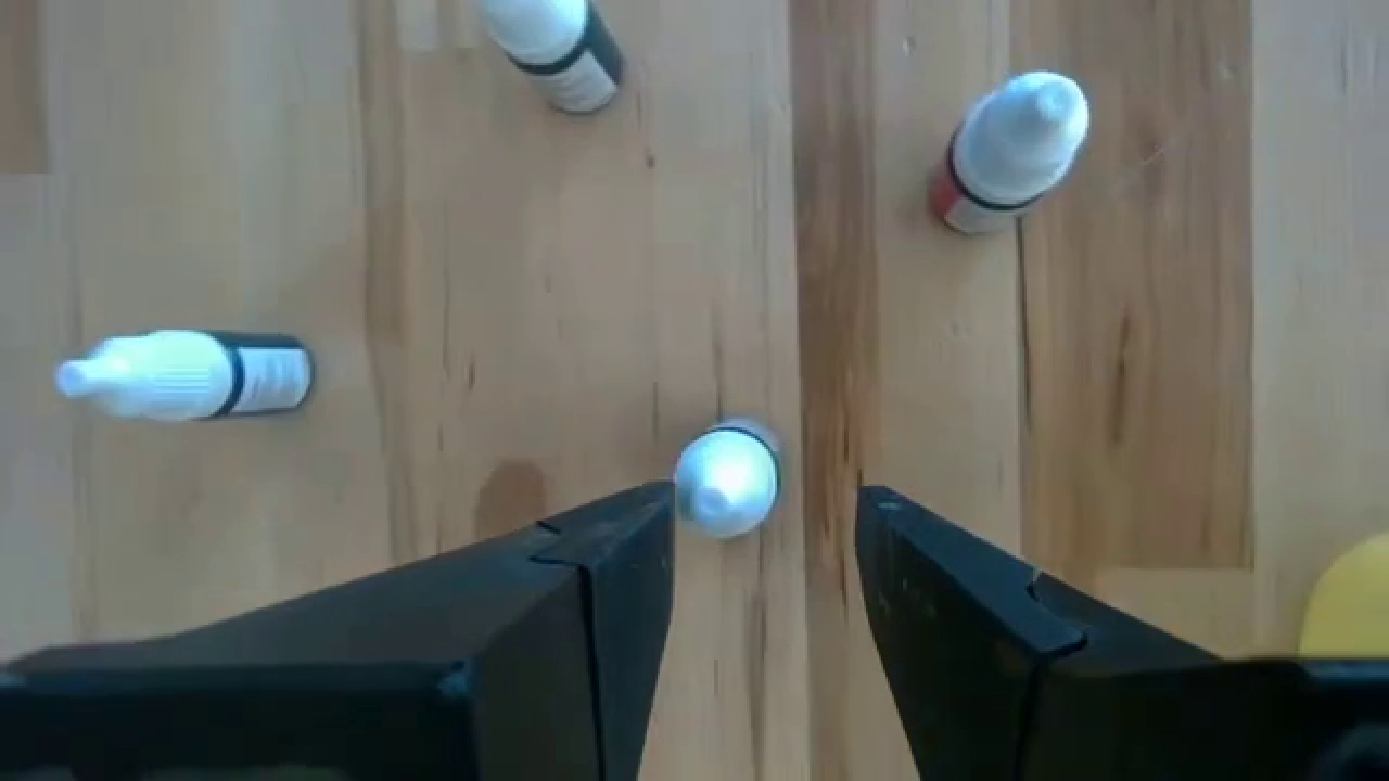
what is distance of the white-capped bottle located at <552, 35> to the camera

Roughly 12.5cm.

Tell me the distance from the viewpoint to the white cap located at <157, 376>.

I'd say 12.9cm.

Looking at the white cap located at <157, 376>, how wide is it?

Somewhere near 1.5cm.

